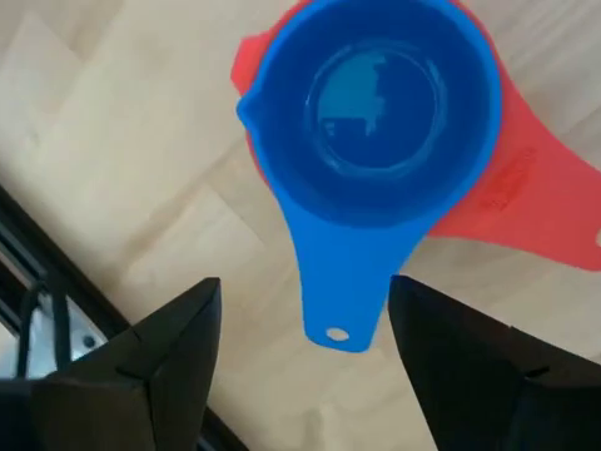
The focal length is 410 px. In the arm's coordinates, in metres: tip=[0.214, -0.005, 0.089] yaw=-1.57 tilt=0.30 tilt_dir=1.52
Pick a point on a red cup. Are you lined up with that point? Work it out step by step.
Red cup: at (546, 199)
Going straight down, the gripper lands at: (335, 243)
Gap right in the image ≈ 0.067 m
Gap up in the image ≈ 0.020 m
Image right, in the arm's axes = (cos(yaw), sin(yaw)) = (cos(-1.57), sin(-1.57)) = (0.001, -1.000)
Image up, in the arm's axes = (-sin(yaw), cos(yaw)) = (1.000, 0.001)
Move = gap right * image right + gap up * image up = 0.067 * (0.001, -1.000) + 0.020 * (1.000, 0.001) = (0.020, -0.067) m
Target = tip + move = (0.214, -0.005) + (0.020, -0.067) = (0.234, -0.072) m
Distance to move = sqrt(0.020^2 + (-0.067)^2) = 0.070 m
Lined up (within 0.02 m)? 0.070 >= 0.02, so no
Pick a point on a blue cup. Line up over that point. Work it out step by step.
Blue cup: at (371, 102)
Going straight down, the gripper lands at: (335, 243)
Gap right in the image ≈ 0.007 m
Gap up in the image ≈ 0.049 m
Image right, in the arm's axes = (cos(yaw), sin(yaw)) = (cos(-1.57), sin(-1.57)) = (0.001, -1.000)
Image up, in the arm's axes = (-sin(yaw), cos(yaw)) = (1.000, 0.001)
Move = gap right * image right + gap up * image up = 0.007 * (0.001, -1.000) + 0.049 * (1.000, 0.001) = (0.049, -0.007) m
Target = tip + move = (0.214, -0.005) + (0.049, -0.007) = (0.263, -0.012) m
Distance to move = sqrt(0.049^2 + (-0.007)^2) = 0.049 m
Lined up before the move (within 0.02 m)? 0.049 >= 0.02, so no
